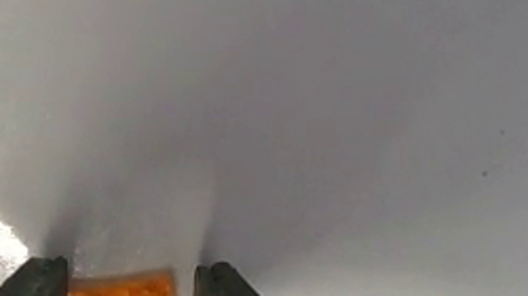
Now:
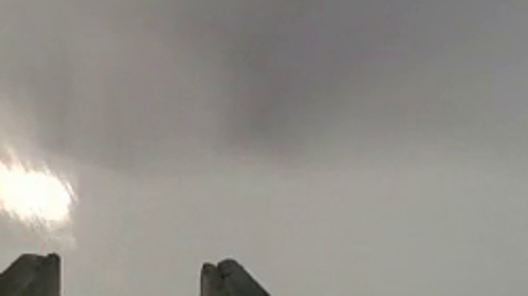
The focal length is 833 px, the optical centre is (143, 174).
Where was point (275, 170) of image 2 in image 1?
out of view
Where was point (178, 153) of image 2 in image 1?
out of view
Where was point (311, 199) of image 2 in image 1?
out of view
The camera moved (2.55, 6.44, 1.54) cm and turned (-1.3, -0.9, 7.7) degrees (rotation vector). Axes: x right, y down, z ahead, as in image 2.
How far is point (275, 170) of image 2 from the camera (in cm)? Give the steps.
Same point in image 1: out of view, so can't triangulate
Depth ≈ 17.0 cm
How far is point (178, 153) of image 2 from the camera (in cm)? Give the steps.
Same point in image 1: out of view, so can't triangulate
Depth ≈ 16.7 cm
